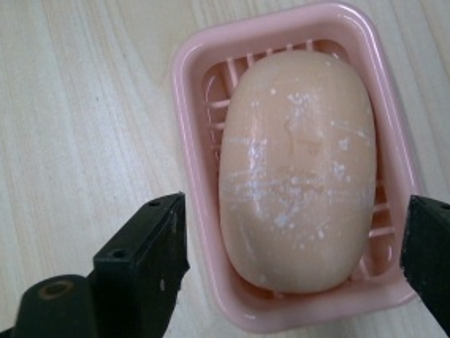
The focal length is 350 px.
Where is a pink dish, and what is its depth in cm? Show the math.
Position in the image: (327, 27)
Edge pixels: (190, 189), (407, 144)
Span in pixels = √((407 - 190)² + (189 - 144)²) = 222 px
Actual span ≈ 8.5 cm
Distance from the camera = focal length × actual span / span in pixels = 350 × 8.5 / 222 = 13.4 cm
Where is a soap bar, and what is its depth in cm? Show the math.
Position in the image: (297, 157)
Edge pixels: (297, 51), (297, 292)
Span in pixels = 292 - 51 = 241 px
Actual span ≈ 9.0 cm
Distance from the camera = focal length × actual span / span in pixels = 350 × 9.0 / 241 = 13.1 cm
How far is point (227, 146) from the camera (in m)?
0.13
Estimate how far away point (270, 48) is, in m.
0.14
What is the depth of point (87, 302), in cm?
6.0
